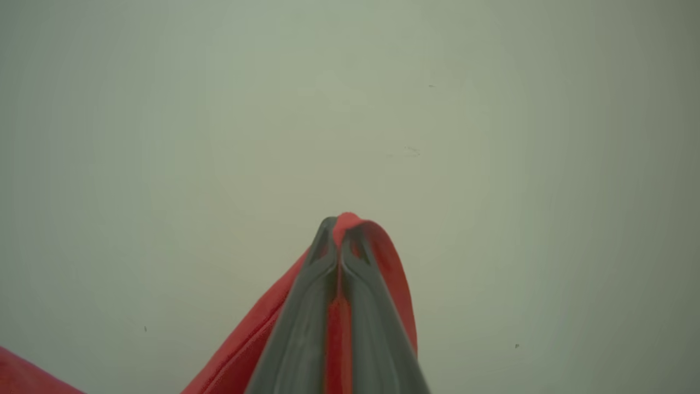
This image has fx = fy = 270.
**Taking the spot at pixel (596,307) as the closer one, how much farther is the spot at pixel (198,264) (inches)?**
3.4 in

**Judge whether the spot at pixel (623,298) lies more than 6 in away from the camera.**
yes

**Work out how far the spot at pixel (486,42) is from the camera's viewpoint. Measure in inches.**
16.0 in

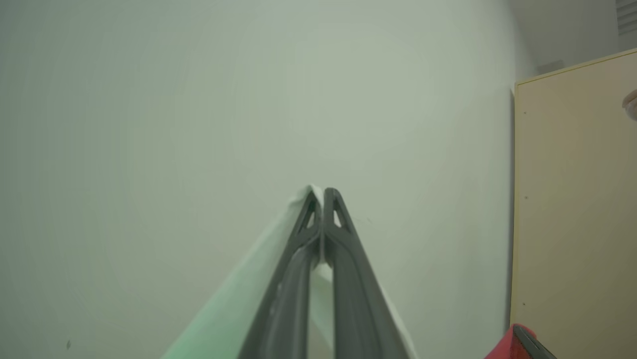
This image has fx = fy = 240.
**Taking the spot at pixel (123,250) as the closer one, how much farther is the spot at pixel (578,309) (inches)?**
16.9 in

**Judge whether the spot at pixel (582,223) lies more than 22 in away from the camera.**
yes

